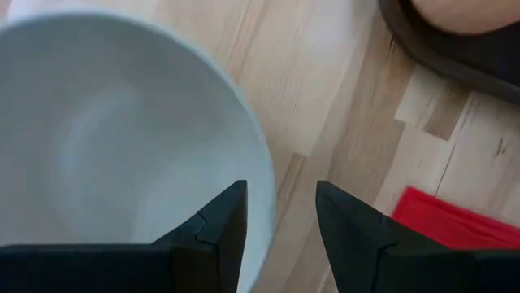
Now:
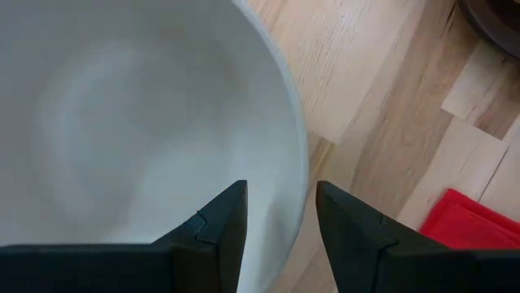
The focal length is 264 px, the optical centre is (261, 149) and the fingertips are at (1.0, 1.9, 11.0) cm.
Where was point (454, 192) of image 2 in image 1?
[413, 189]
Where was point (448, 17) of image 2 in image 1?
[390, 46]
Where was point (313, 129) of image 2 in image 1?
[286, 146]
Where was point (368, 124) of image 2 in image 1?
[334, 138]
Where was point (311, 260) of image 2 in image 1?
[299, 257]
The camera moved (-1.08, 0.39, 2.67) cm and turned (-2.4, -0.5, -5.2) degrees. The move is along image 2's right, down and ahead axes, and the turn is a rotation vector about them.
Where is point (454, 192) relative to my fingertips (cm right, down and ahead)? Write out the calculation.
Same point in image 1: (413, 189)
Lens distortion: small
With the camera's turn undone = (413, 189) rotated by (2.4, 0.5, 5.2) degrees = (411, 192)
Disparity in x = 411 − 454 = -43 px
Pixels from centre = 411 − 261 = 150 px
Depth = (focal length × move right − pixels from centre × move ahead) ÷ disparity = (264 × (-1.08) − 150 × 2.67) ÷ (-43) = (-285.12 − 400.5) ÷ (-43) = -685.62 ÷ (-43) = 15.9 cm
Right of the camera ≈ 11.8 cm
Down from the camera ≈ 2.6 cm
From the fingertips = (right, down, depth) − fingertips = (11.8, 2.6, 15.9) − (1.0, 1.9, 11.0) = (10.8, 0.7, 4.9) cm
Between the fingers? no
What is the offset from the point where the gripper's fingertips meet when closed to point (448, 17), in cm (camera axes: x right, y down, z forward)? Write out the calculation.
Same point in image 1: (390, 46)
Lens distortion: small
With the camera's turn undone = (390, 46) rotated by (2.4, 0.5, 5.2) degrees = (405, 45)
Disparity in x = 405 − 448 = -43 px
Pixels from centre = 405 − 261 = 144 px
Depth = (focal length × move right − pixels from centre × move ahead) ÷ disparity = (264 × (-1.08) − 144 × 2.67) ÷ (-43) = (-285.12 − 384.48) ÷ (-43) = -669.6 ÷ (-43) = 15.6 cm
Right of the camera ≈ 11.2 cm
Down from the camera ≈ -7.9 cm
From the fingertips = (right, down, depth) − fingertips = (11.2, -7.9, 15.6) − (1.0, 1.9, 11.0) = (10.2, -9.8, 4.6) cm
Between the fingers? no
